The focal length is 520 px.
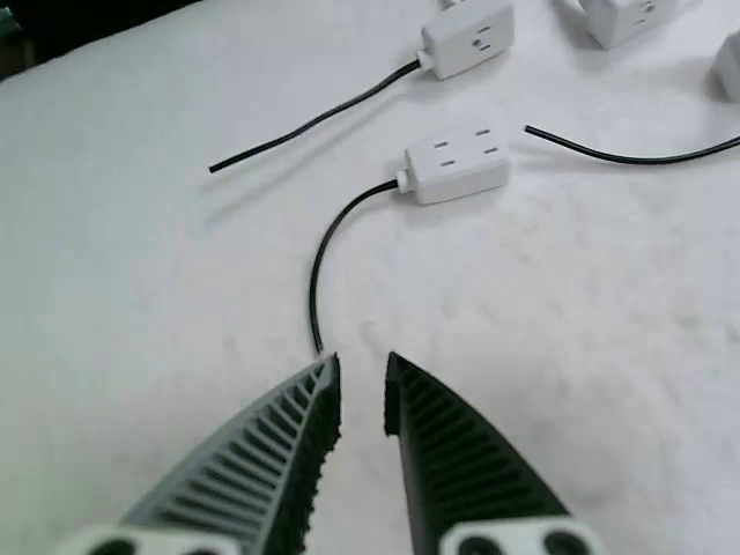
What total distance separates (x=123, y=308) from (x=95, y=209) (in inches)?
2.37

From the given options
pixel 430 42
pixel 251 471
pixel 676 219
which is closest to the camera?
pixel 251 471

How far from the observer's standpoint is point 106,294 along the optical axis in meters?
0.260

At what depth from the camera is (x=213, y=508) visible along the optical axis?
0.268 ft

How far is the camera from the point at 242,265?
25.3cm

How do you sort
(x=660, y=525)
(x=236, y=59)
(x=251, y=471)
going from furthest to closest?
(x=236, y=59)
(x=660, y=525)
(x=251, y=471)

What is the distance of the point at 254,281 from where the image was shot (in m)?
0.249

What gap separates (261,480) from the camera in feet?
0.289

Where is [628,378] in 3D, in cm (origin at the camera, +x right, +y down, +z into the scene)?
(10.3, 4.1, 20.2)

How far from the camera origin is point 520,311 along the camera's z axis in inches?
8.52

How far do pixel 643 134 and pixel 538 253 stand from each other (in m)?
0.075

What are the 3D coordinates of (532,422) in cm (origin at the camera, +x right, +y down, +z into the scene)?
(6.6, 5.7, 20.1)

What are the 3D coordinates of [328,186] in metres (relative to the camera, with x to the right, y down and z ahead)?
(-0.015, -0.042, 0.261)

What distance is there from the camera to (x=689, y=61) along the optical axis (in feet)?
0.801

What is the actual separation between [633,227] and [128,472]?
0.238m

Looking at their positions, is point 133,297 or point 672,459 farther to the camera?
point 133,297

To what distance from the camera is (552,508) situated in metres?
0.083

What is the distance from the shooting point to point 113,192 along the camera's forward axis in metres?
0.280

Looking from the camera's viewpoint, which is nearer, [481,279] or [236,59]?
[481,279]

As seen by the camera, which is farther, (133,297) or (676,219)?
(133,297)

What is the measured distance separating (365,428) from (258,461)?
0.125 meters

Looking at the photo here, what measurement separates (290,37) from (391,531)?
10.18 inches

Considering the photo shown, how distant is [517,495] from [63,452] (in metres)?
0.220
